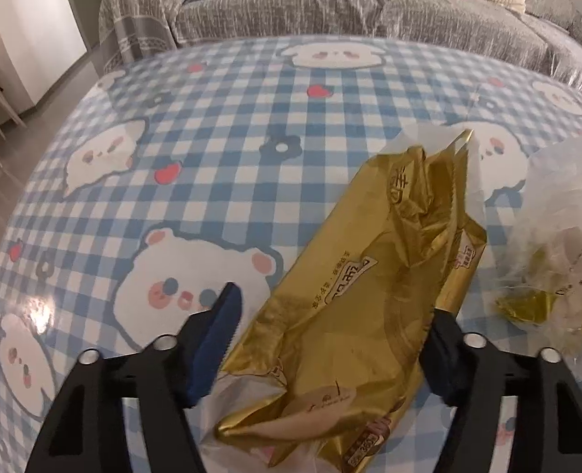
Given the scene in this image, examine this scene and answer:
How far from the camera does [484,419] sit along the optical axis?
0.042m

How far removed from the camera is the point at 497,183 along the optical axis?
0.165 meters

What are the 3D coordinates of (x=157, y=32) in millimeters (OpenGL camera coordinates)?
(-443, 624, -648)

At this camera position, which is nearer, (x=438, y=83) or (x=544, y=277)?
(x=544, y=277)

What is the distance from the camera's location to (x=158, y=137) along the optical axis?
0.216m

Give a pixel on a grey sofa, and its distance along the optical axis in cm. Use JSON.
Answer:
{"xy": [368, 17], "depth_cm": 59.5}

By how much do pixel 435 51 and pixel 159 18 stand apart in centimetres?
81.2

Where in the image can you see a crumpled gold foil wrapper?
(368, 307)

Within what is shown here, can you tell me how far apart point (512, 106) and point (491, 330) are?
0.249 m

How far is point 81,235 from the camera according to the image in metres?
0.175

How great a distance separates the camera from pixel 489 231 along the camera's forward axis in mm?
149

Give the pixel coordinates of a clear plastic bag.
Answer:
(570, 247)

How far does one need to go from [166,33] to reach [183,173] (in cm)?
80.6

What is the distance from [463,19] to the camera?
53.3 centimetres

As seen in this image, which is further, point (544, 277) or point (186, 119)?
point (186, 119)

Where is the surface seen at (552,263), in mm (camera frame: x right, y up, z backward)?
(115, -15, -85)

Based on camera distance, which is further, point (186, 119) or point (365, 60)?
point (365, 60)

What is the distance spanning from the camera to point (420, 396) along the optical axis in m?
0.112

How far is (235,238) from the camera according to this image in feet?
0.534

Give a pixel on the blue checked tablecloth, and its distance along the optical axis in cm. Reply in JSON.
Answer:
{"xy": [211, 146], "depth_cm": 20.2}

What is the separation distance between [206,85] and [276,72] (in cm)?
7.2
